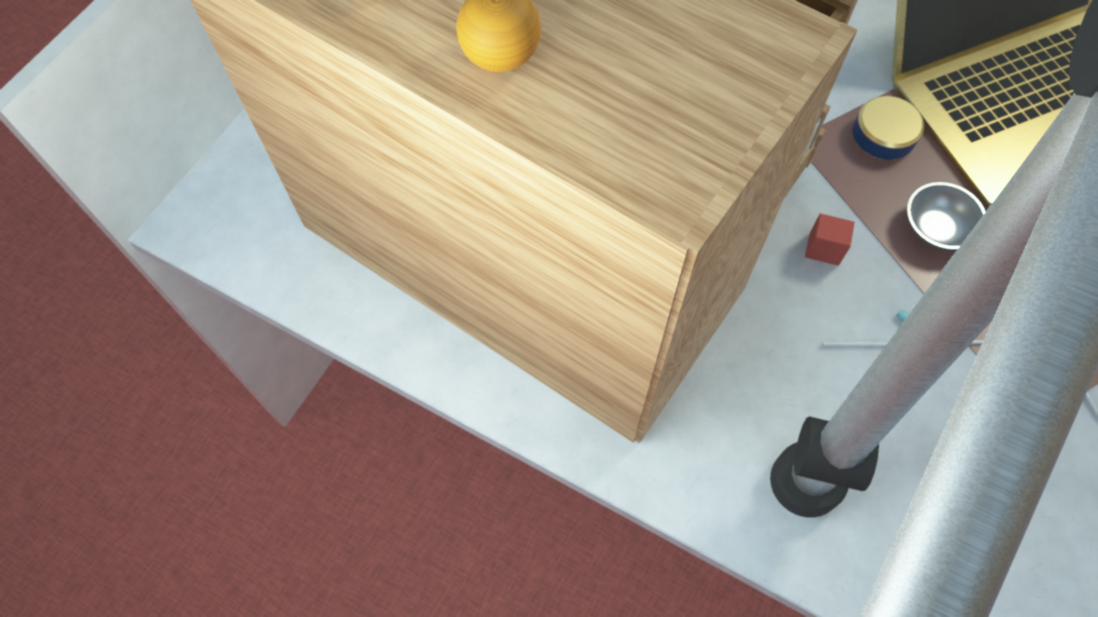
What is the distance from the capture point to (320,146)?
0.85 metres

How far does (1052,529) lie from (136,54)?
1.15m

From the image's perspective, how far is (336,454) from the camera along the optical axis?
174.3 centimetres

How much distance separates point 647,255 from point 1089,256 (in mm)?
299

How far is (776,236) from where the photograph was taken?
1.10 m

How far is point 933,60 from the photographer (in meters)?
1.20

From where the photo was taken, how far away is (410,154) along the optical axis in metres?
0.74

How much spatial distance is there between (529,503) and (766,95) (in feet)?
3.94

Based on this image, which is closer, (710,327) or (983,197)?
(710,327)

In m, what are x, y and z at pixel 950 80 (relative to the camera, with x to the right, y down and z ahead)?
(0.554, -0.316, 1.194)

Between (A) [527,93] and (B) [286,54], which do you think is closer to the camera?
(A) [527,93]

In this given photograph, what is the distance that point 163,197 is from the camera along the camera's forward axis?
1.13m

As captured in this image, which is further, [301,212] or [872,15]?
[872,15]

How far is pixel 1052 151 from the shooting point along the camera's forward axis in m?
0.46

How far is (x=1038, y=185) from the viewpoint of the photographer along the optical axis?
18.84 inches

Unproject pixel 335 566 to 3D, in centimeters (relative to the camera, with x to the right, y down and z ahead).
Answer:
(-40.6, 49.3, 164.7)

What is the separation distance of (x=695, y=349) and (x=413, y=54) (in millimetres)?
453
